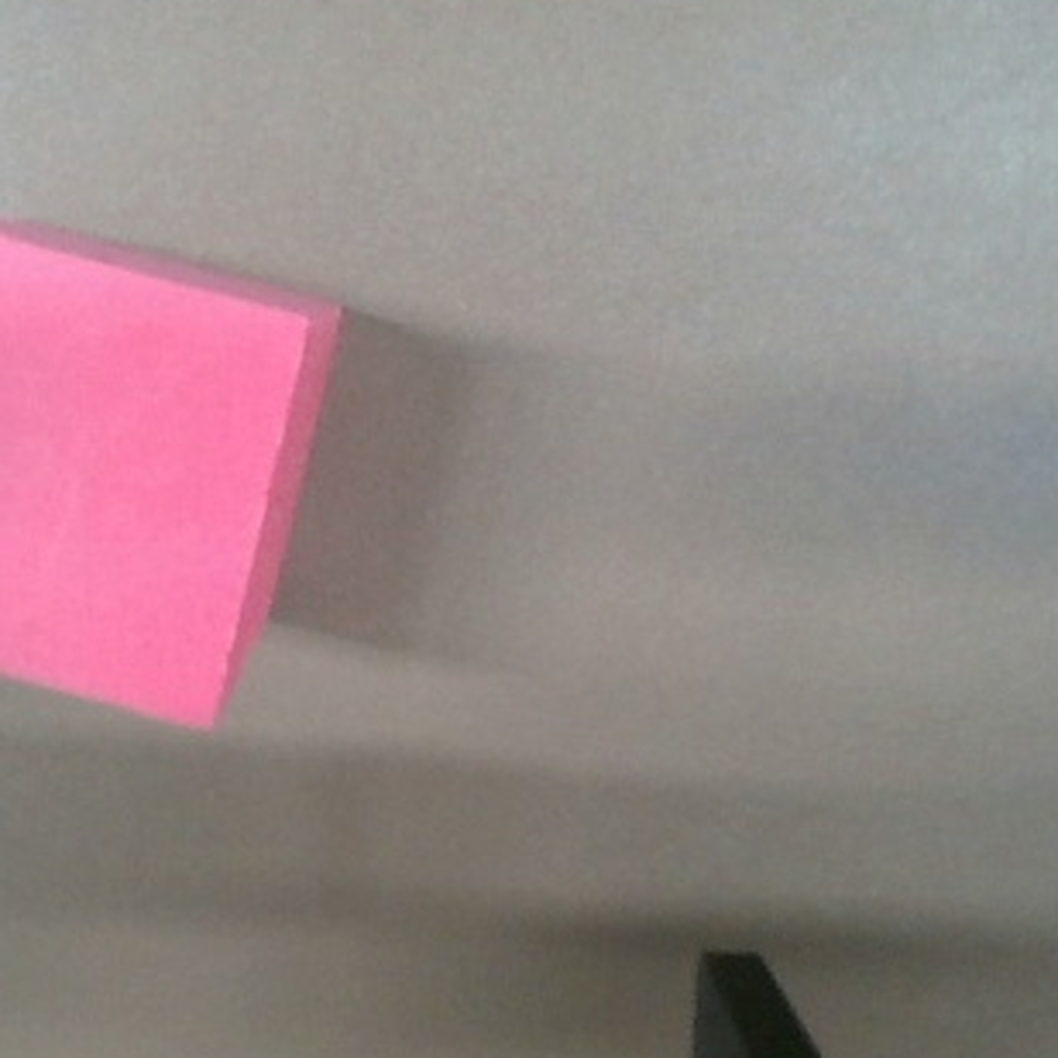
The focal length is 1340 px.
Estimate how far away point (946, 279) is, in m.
0.226
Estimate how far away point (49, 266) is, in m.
0.175
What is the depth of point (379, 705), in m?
0.245
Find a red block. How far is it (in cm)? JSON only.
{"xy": [80, 462], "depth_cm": 17.9}
